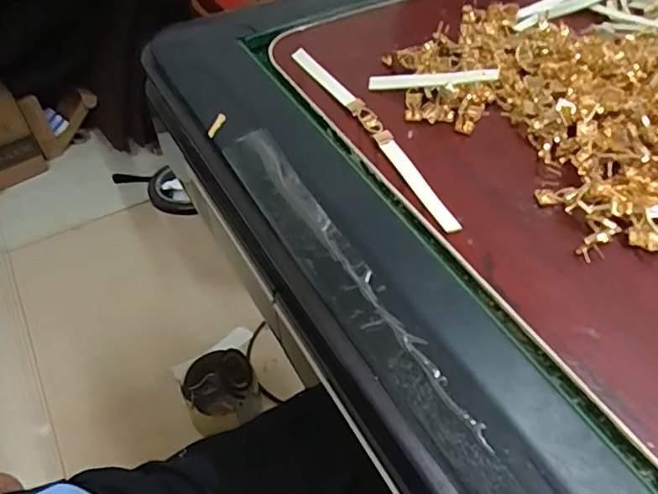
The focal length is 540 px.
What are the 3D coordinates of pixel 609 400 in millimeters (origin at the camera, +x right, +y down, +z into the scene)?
(131, 71, 254)

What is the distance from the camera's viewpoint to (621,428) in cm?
24.4

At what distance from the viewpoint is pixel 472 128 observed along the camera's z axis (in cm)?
38.3

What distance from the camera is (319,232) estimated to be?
32.3cm

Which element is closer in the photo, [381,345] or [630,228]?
[381,345]

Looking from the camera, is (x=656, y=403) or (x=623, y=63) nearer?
(x=656, y=403)

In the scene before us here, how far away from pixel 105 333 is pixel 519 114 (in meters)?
1.17

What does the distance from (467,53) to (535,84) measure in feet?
0.22

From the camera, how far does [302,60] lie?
17.37 inches

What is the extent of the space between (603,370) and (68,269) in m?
1.30

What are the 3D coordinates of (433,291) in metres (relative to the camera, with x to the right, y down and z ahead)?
(0.057, 0.024, 0.295)

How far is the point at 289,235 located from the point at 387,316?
81 mm

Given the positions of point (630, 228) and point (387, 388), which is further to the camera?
point (630, 228)

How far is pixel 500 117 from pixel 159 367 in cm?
109.7

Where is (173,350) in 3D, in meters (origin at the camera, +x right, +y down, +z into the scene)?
(-0.367, 0.244, 1.284)

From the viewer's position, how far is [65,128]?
1.46m

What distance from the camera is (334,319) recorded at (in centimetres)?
30.3

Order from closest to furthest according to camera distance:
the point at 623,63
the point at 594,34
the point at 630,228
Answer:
the point at 630,228, the point at 623,63, the point at 594,34

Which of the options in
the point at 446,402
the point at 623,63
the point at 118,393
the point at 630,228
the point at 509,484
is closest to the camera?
the point at 509,484

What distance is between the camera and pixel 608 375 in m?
0.26

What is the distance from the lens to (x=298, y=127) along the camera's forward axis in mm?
393

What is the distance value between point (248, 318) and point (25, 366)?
53.2cm

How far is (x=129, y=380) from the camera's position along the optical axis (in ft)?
4.18
